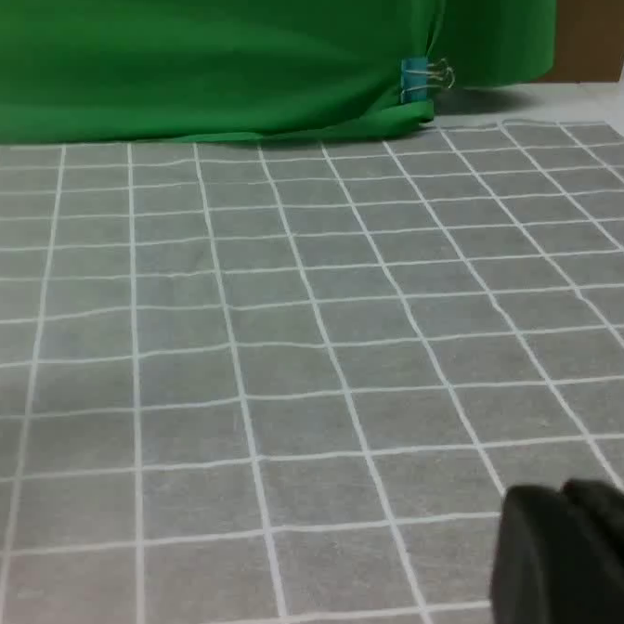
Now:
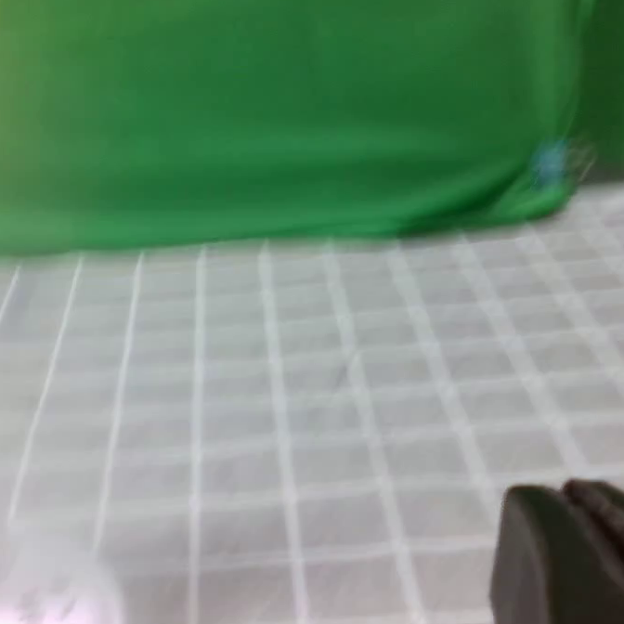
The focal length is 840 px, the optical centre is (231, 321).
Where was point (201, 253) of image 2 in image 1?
[61, 152]
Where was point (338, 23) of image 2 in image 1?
out of view
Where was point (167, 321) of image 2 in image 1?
[19, 207]
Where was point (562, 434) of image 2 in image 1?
[407, 310]
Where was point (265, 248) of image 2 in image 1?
[127, 151]
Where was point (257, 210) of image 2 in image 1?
[121, 111]
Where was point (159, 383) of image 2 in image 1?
[5, 259]
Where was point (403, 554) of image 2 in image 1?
[245, 405]
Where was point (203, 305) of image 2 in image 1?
[59, 194]
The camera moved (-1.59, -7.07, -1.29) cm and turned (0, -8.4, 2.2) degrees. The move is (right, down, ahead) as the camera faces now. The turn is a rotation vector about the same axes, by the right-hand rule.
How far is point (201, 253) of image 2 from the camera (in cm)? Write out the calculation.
Match in image 1: (61, 152)
Lens distortion: small
Without the rotation = (61, 152) rotated by (0, 8.4, -2.2) degrees = (180, 159)
Shift in y = 159 - 253 = -94 px
Pixels from centre = 159 - 321 = -162 px
Depth = (focal length * move down - pixels from centre * move ahead) / shift = (840 * (-7.07) - (-162) * (-1.29)) / (-94) = (-5938.8 - 208.98) / (-94) = -6147.78 / (-94) = 65.4 cm
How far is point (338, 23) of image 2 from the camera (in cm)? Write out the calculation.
Match in image 1: out of view, so can't triangulate
Depth ≈ 58.3 cm
